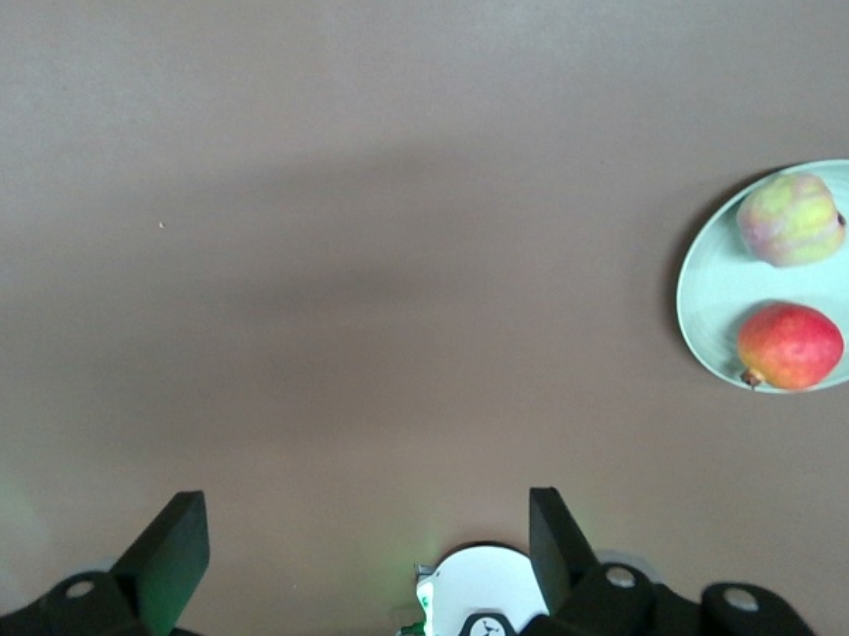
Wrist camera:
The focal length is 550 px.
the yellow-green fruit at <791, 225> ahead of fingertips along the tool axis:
27.7 cm.
